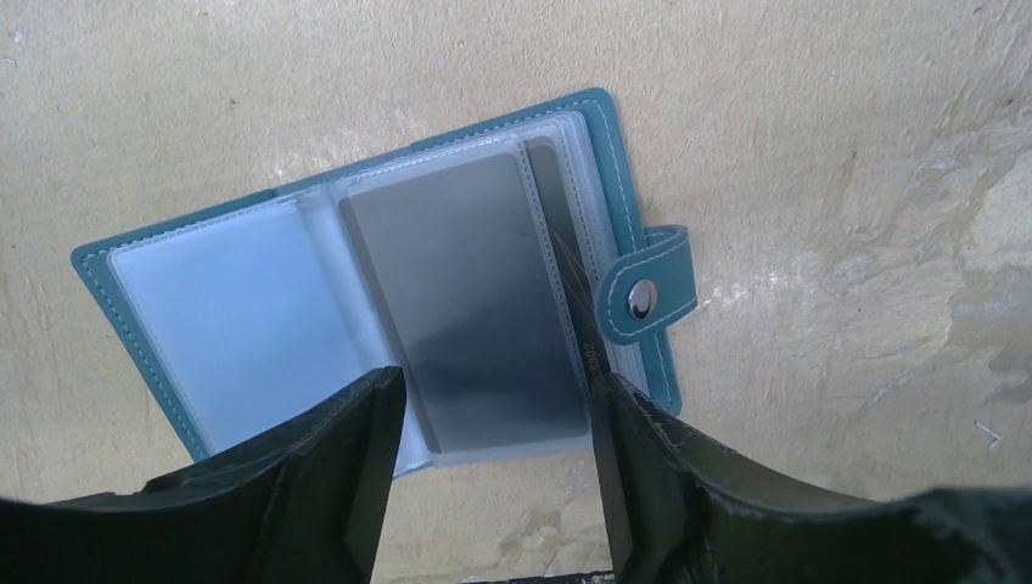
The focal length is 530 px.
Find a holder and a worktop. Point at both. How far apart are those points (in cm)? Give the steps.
Holder: at (244, 304), depth ≈ 16.5 cm
Worktop: at (828, 134), depth ≈ 14.6 cm
Gap across the image ≈ 18.0 cm
Depth gap = 16.5 - 14.6 = 1.9 cm
Total distance = sqrt(gap across the image^2 + depth gap^2) = sqrt(18.0^2 + 1.9^2) = 18.1 cm
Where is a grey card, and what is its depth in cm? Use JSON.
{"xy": [469, 292], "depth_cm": 16.1}
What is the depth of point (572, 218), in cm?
15.1
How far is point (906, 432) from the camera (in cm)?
17.2
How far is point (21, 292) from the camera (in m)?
0.18
